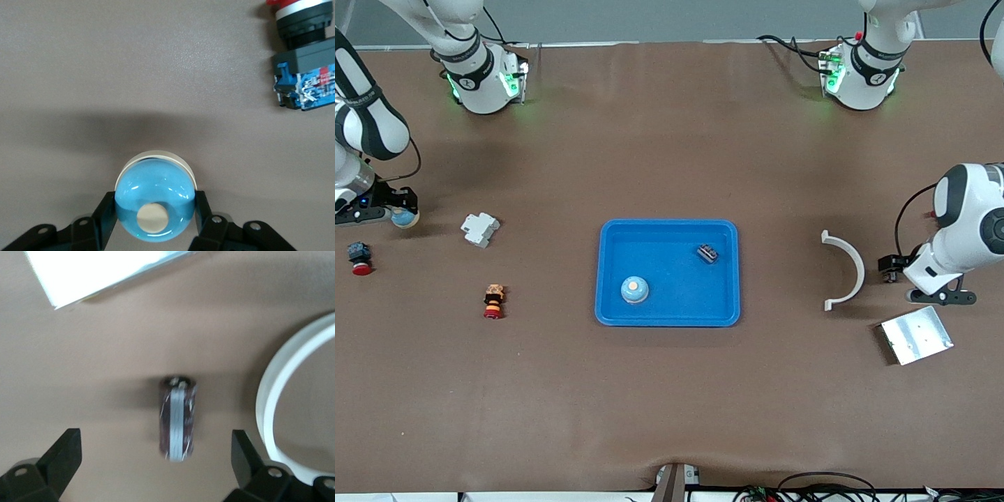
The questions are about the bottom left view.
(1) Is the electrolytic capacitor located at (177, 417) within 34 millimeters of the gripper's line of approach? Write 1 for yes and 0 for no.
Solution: 1
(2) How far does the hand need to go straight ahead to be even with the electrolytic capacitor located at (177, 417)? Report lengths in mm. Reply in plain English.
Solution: 27 millimeters from the fingertips.
